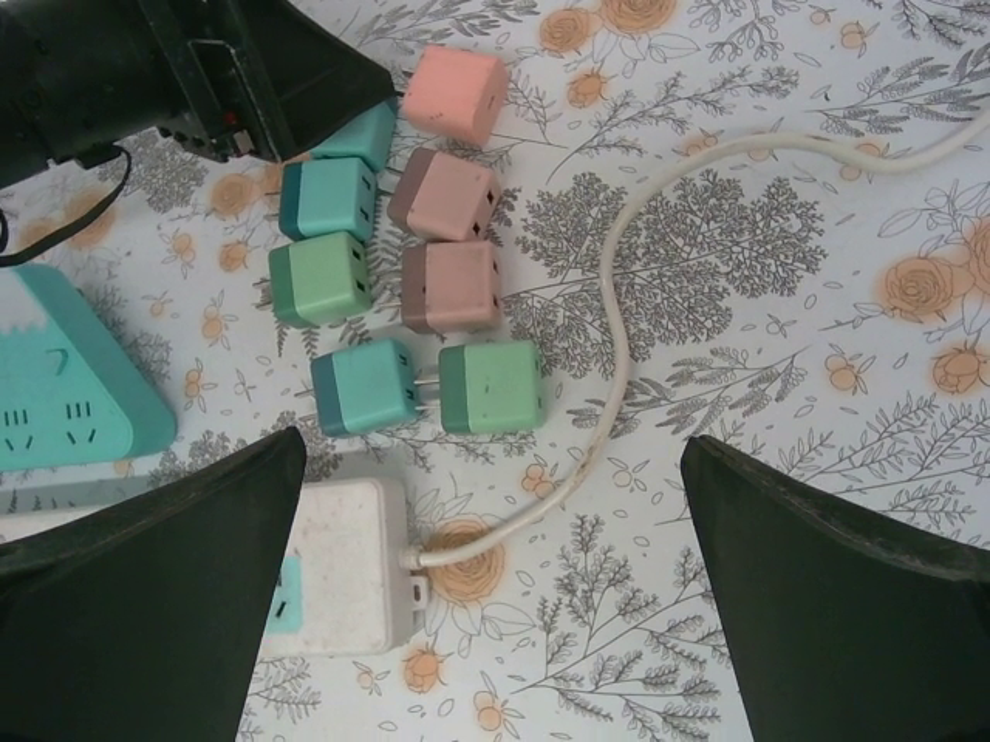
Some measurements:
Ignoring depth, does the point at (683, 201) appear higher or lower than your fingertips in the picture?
Higher.
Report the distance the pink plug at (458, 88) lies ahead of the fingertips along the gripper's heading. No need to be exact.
23 cm.
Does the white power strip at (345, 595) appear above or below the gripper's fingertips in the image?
Below.
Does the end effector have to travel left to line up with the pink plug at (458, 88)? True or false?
True.
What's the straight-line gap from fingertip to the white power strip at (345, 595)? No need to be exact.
16 cm.
